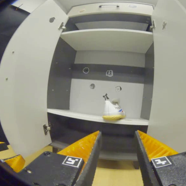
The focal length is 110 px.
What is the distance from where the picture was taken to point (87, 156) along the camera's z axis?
0.09 metres

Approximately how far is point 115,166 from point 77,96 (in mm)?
554

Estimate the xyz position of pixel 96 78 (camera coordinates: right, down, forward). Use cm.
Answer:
(1.9, -11.0, 67.4)

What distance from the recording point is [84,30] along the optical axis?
0.43 m

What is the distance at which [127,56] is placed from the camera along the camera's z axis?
61.7cm

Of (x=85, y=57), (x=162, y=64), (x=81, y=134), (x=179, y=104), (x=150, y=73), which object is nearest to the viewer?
(x=179, y=104)

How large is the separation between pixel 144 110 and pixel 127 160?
31.8 cm

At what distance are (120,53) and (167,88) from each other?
50.4 cm

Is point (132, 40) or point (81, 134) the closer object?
point (132, 40)

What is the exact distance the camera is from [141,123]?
0.33 meters

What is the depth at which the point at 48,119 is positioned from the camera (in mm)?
469

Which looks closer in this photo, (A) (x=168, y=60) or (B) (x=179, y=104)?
(B) (x=179, y=104)

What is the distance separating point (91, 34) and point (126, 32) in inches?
7.05

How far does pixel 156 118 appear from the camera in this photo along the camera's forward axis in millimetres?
269

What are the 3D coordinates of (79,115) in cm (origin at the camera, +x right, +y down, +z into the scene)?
(-6.0, 10.5, 41.3)

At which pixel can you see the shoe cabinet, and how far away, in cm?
[107, 39], 49.8 cm

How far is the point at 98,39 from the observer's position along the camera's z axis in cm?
51.8

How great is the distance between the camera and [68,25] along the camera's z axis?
18.99 inches
